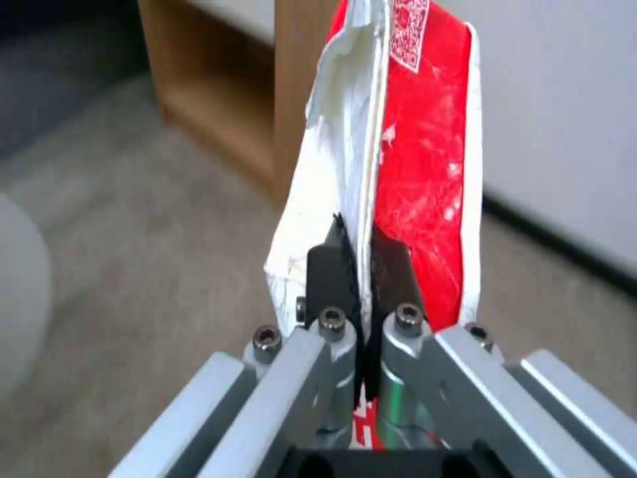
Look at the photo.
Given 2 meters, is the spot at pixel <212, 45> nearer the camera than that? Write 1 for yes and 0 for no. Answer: 1
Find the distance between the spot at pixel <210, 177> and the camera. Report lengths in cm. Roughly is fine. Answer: About 72 centimeters from the camera.
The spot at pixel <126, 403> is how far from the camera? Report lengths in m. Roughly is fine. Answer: The camera is 0.45 meters from the spot at pixel <126, 403>.
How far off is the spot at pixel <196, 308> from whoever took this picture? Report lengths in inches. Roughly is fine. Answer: Depth: 21 inches.
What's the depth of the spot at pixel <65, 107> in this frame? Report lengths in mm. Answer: It's roughly 789 millimeters from the lens.
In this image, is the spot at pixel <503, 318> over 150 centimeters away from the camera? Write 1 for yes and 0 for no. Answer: 0
